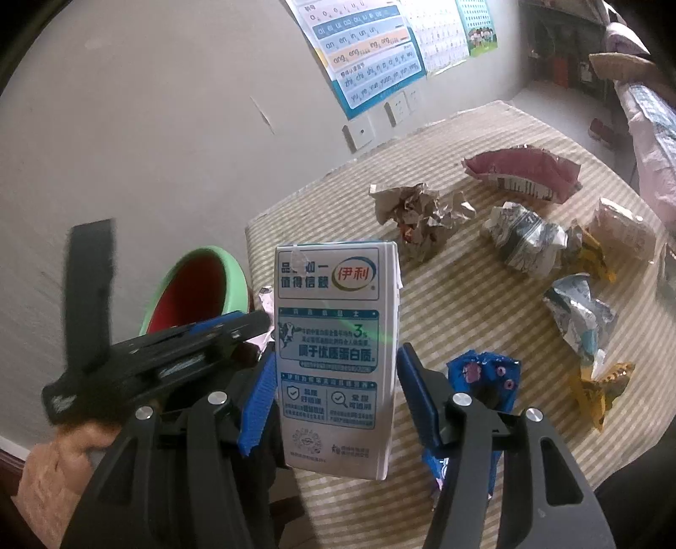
The white milk carton located at (335, 354) and the blue wrapper located at (482, 375) sit about 12.5 centimetres from each other.
Seen from the camera, of the point at (510, 171) and the white milk carton located at (335, 354) the further one is the point at (510, 171).
The picture puts the blue wrapper located at (482, 375) at a depth of 15.9 centimetres.
Relative to the camera, the point at (352, 379) sits at a depth of 9.9 centimetres.
Along the camera's viewing axis, the point at (560, 320) is 14.9 centimetres out.
